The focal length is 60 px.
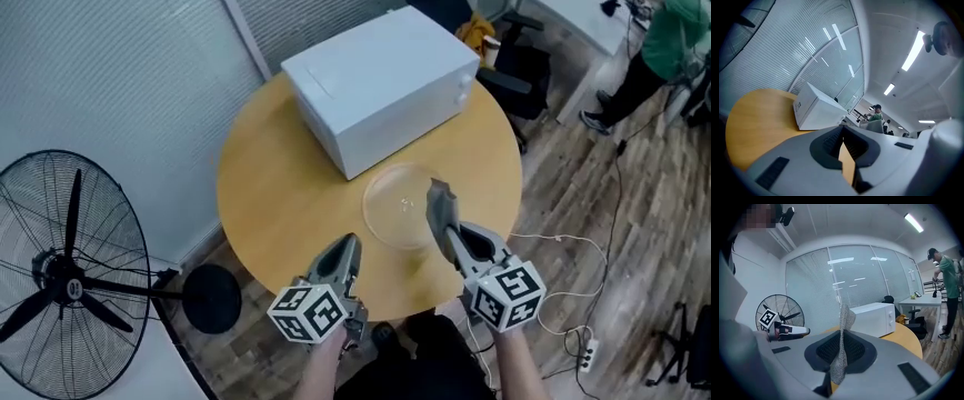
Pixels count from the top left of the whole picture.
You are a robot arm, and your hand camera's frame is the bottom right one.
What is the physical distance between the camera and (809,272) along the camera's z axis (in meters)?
0.979

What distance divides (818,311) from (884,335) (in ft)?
3.275

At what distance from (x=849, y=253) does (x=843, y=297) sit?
97.2cm

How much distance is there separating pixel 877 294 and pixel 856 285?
469mm

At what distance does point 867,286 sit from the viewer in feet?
3.456

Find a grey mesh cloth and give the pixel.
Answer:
(843,345)

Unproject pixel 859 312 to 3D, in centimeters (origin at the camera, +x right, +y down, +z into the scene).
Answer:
(12.7, 7.5, 41.0)

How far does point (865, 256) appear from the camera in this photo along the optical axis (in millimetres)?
1054

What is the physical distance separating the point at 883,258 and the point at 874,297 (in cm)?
114.9

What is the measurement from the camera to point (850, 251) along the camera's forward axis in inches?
40.66

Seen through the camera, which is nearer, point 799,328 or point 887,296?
point 799,328

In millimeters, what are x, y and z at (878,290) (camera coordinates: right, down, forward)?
(761, -224, 1066)

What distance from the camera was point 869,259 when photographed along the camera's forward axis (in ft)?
3.479

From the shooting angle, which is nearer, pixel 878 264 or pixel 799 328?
pixel 799 328

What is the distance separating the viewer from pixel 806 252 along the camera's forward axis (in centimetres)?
93.7

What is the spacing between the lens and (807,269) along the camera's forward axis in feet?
3.198

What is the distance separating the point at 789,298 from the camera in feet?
2.348

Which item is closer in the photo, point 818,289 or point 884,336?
point 884,336
